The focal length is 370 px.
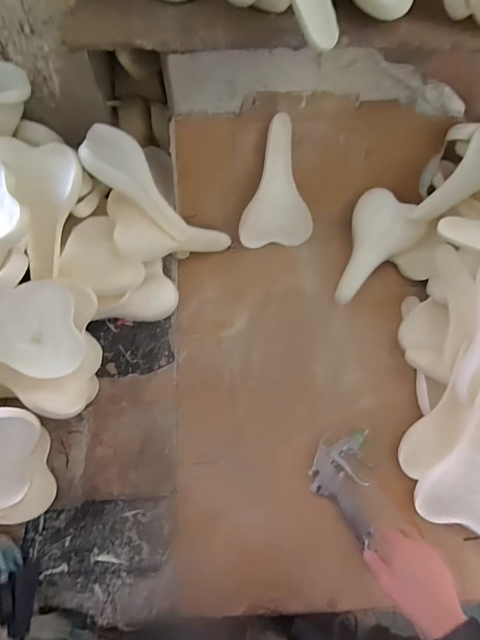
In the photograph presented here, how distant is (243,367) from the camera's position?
2.449 ft

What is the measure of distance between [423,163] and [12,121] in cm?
84.7

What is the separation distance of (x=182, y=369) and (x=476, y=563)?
2.014 ft

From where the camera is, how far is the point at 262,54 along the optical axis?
625 millimetres

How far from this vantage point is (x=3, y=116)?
669mm

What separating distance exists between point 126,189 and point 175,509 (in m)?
0.575

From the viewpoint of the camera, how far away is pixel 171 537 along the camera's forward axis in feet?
2.070

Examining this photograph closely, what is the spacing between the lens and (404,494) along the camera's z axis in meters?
0.629

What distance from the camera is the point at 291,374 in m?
0.730

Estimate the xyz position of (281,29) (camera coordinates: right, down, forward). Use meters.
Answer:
(0.063, -0.443, 0.566)

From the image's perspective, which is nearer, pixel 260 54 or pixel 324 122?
pixel 260 54

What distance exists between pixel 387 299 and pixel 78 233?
0.640 meters

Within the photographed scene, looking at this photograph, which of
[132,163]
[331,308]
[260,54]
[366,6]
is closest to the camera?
[366,6]

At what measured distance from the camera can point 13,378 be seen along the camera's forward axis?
657 mm

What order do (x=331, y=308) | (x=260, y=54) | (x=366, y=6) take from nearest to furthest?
(x=366, y=6) < (x=260, y=54) < (x=331, y=308)

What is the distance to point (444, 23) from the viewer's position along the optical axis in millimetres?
581

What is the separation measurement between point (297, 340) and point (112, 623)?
0.578 metres

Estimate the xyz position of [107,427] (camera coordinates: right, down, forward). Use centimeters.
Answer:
(-24.7, 20.1, 69.2)

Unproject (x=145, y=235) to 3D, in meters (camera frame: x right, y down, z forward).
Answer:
(-0.181, -0.162, 0.708)

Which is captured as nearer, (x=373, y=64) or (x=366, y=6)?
(x=366, y=6)

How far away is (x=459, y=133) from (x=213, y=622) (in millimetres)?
1463

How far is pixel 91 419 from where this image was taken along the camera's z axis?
692mm

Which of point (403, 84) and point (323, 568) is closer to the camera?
point (323, 568)
